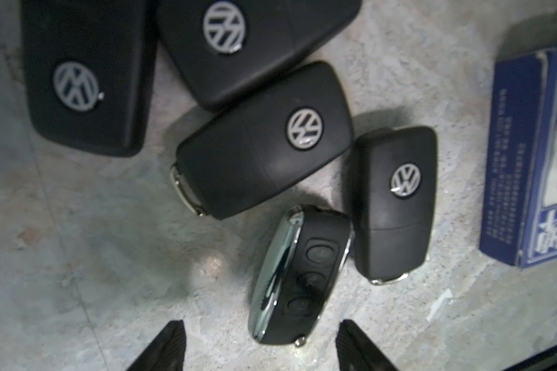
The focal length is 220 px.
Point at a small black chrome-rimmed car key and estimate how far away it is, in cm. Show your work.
Pixel: (313, 239)
Edges: (269, 344), (325, 209)
Apparent size = √((325 - 269)² + (344 - 209)²) = 146 px
Actual size ≈ 6.5 cm
Distance = focal length · actual size / apparent size = 220 · 6.5 / 146 = 9.8 cm
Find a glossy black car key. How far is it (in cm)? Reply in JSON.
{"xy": [393, 161], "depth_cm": 8.7}
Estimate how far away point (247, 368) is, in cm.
13.1
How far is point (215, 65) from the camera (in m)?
0.070
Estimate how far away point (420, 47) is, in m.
0.091
